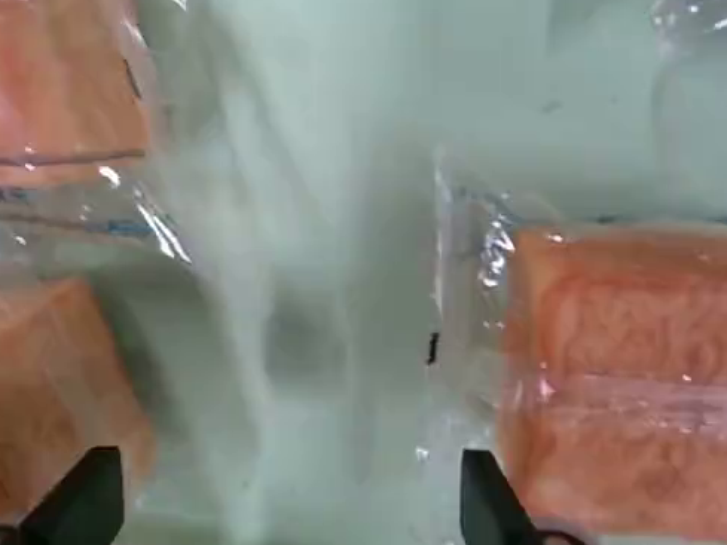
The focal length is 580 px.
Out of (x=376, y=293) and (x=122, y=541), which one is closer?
(x=376, y=293)

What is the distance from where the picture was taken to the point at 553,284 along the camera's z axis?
0.131m

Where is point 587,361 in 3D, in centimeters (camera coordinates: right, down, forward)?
(5.0, 2.0, 13.1)

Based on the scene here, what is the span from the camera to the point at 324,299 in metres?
0.182

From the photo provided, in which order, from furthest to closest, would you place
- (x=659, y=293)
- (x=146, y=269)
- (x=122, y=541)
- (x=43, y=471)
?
(x=122, y=541) → (x=146, y=269) → (x=43, y=471) → (x=659, y=293)

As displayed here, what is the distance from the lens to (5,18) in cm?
11.8

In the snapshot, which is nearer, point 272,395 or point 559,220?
point 559,220

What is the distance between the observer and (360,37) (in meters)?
0.157

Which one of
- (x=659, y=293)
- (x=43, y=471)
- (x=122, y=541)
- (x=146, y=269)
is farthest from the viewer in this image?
(x=122, y=541)

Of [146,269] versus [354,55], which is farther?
[146,269]

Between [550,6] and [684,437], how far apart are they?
0.358 feet

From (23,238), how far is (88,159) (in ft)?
0.233

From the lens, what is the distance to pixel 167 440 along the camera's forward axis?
20.5 centimetres

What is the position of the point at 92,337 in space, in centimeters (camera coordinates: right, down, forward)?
(-8.8, 2.1, 18.2)

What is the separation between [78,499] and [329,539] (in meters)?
0.121

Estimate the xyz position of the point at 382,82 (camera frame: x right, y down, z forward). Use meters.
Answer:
(0.005, -0.053, 0.160)

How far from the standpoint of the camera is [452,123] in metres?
0.162

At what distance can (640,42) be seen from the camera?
15.1cm

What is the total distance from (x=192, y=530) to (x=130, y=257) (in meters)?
0.110

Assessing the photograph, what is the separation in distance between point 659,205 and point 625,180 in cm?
1.2

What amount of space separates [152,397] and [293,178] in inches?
3.73

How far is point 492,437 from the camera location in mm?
192

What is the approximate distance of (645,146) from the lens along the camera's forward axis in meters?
0.159
